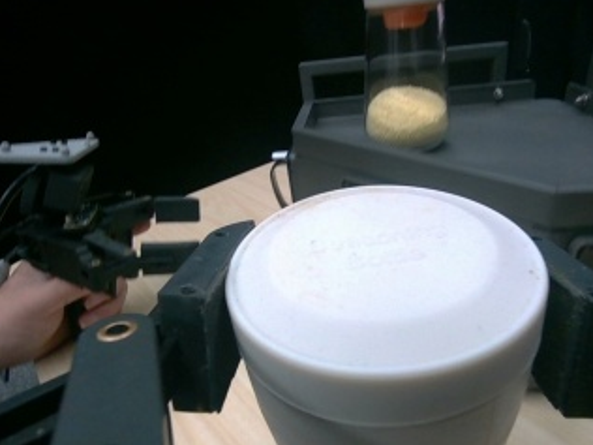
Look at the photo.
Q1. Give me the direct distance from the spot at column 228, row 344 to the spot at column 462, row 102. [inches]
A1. ~15.9 inches

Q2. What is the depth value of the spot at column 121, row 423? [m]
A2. ~0.051 metres

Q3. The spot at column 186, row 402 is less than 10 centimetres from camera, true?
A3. Yep

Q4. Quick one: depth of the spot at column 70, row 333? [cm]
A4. ~36.8 centimetres

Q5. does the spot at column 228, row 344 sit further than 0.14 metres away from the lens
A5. Nope

